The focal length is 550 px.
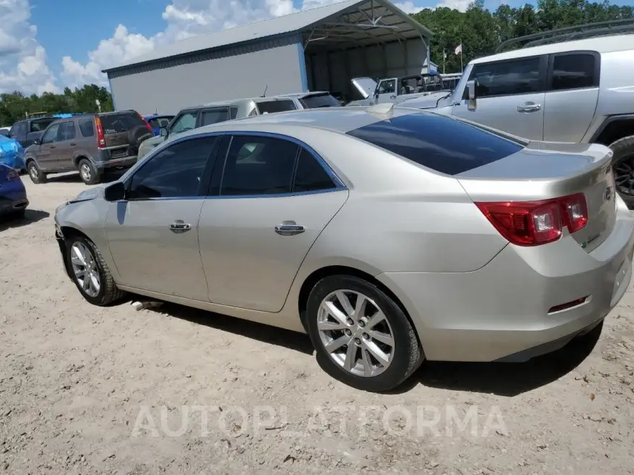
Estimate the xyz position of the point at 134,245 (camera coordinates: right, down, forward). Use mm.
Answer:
(-1423, 65, 4345)

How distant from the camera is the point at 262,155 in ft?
11.9

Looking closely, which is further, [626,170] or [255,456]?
[626,170]

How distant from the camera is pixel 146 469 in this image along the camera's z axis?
284cm

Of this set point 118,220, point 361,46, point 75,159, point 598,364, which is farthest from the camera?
point 361,46

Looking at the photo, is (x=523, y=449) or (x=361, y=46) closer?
(x=523, y=449)

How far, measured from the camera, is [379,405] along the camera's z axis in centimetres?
312

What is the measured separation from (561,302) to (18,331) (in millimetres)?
4345

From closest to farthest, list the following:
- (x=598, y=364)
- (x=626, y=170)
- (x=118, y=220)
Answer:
1. (x=598, y=364)
2. (x=118, y=220)
3. (x=626, y=170)

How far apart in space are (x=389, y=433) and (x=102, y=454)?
5.06ft

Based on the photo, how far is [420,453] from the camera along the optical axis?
2712mm

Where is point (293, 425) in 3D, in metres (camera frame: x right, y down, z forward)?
(-0.13, 1.03, 3.05)

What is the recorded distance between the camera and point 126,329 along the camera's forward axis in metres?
4.58

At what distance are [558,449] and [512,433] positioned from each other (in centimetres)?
23

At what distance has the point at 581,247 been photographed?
2.73 metres

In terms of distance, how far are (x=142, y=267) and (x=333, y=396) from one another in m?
1.99

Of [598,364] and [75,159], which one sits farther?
[75,159]

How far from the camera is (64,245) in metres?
5.27

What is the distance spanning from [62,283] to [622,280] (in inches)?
209

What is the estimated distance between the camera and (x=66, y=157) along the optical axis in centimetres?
1419

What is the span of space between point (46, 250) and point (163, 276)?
13.5 ft

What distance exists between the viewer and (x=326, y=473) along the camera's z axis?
8.71 ft

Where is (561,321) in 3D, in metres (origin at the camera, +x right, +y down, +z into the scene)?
(1.18, 0.40, 2.66)
